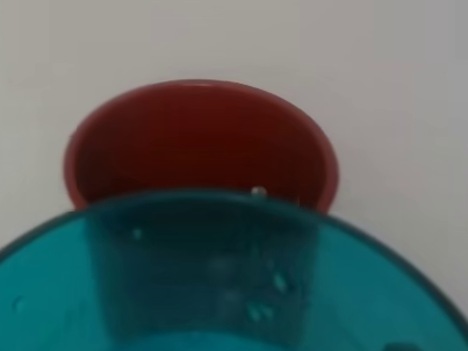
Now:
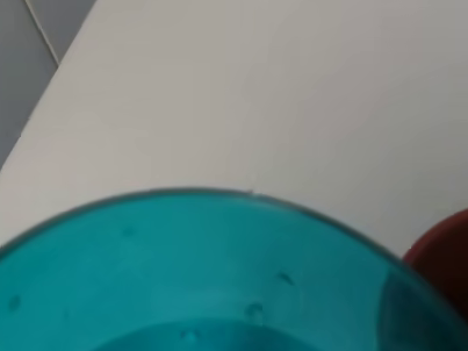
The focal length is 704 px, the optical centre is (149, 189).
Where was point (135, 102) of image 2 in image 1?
out of view
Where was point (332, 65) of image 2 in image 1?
[44, 53]
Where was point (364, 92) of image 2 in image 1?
[71, 73]
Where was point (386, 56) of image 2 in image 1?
[90, 47]
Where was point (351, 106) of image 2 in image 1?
[59, 83]
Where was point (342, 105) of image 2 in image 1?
[51, 83]
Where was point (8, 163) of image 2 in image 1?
out of view
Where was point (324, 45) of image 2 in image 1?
[37, 39]
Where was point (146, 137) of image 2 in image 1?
out of view
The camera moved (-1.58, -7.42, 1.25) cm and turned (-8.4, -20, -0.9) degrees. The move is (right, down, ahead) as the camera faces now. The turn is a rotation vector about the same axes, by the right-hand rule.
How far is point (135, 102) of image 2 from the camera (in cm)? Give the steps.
Match in image 1: out of view, so can't triangulate
Estimated depth ≈ 41.3 cm
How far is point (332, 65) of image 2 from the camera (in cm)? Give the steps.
Match in image 1: (44, 53)
Lens distortion: small
Without the rotation = (44, 53) rotated by (8.4, 20, 0.9) degrees = (297, -61)
Shift in y = -61 - 65 = -126 px
Pixels from centre = -61 - 189 = -250 px
Depth = (focal length · move down - pixels from centre · move ahead) / shift = (704 · (-7.42) - (-250) · 1.25) / (-126) = (-5223.68 - (-312.5)) / (-126) = -4911.18 / (-126) = 39.0 cm
